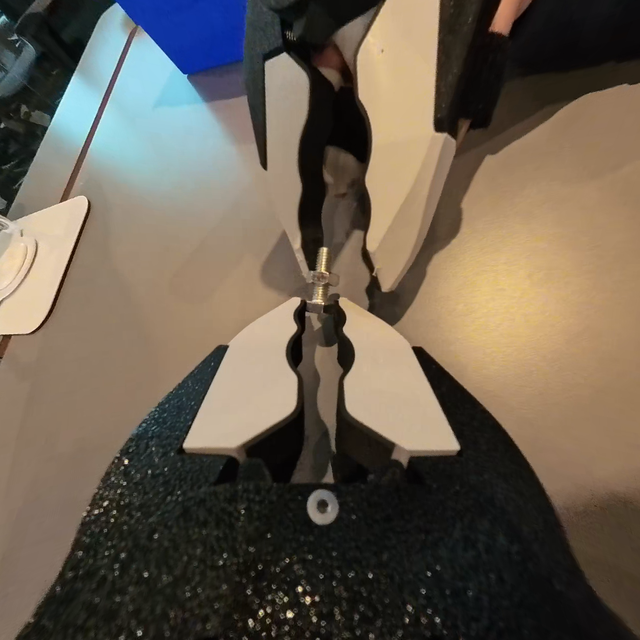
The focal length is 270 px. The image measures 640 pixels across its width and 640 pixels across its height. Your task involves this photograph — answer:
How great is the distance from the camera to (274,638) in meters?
0.036

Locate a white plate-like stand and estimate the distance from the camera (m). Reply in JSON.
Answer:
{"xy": [41, 263], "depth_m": 0.309}

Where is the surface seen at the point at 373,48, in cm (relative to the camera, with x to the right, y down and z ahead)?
(1.7, -8.5, 8.4)

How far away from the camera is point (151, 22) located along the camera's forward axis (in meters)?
0.258

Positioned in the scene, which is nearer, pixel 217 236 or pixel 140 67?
pixel 217 236

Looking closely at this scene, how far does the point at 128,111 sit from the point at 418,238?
45.0 cm

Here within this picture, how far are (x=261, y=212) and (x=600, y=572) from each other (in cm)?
23.9

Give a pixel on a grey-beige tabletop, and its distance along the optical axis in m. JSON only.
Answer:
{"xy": [519, 311], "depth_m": 0.118}

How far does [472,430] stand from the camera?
6.8cm

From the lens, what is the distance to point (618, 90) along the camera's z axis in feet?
0.421

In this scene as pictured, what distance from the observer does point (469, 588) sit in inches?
1.60

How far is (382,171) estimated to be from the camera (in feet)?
0.302

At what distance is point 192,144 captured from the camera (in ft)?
0.868

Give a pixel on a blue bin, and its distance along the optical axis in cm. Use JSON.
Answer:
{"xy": [194, 31], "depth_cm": 25.6}

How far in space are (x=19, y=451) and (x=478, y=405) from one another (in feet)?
1.136

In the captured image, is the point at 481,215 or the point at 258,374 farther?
the point at 481,215

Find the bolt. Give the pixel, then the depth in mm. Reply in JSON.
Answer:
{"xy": [323, 258], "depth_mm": 123}

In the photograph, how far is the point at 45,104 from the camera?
89.33 inches

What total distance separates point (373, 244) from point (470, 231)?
6.9 cm

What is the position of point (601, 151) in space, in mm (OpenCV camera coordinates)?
(130, -77, 124)

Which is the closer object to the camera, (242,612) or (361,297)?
(242,612)
